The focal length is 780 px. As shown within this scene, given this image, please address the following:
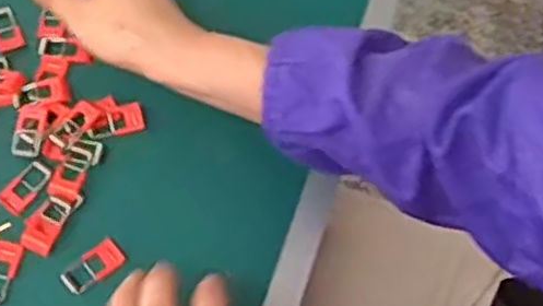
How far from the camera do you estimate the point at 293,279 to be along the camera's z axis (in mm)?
470

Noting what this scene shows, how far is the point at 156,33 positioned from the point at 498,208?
0.223m

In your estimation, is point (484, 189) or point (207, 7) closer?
point (484, 189)

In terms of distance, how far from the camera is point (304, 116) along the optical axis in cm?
45.0

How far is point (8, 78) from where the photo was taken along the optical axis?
505mm

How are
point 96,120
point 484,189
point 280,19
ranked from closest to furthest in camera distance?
point 484,189 < point 96,120 < point 280,19

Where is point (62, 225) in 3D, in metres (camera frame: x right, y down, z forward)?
(-0.126, 0.044, 0.467)

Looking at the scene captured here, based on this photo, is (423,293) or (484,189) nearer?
(484,189)

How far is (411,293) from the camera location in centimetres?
59.0

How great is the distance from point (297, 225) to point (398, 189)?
0.074m

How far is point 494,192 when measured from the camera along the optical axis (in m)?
0.407

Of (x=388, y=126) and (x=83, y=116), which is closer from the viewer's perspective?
(x=388, y=126)

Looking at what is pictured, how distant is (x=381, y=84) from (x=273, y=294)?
136 mm

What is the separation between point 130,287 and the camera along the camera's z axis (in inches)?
15.05

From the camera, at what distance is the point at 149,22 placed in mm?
482

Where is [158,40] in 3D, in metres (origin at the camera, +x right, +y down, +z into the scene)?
(-0.069, -0.069, 0.480)

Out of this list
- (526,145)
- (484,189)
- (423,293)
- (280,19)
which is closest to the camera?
(526,145)

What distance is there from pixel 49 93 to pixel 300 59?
174 mm

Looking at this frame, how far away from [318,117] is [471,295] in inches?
8.20

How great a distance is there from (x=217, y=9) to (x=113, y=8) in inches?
21.15

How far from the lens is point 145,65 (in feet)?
1.574

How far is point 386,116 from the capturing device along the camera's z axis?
42.1 cm

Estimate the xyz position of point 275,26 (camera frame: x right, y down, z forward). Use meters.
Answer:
(0.005, -0.161, 1.008)
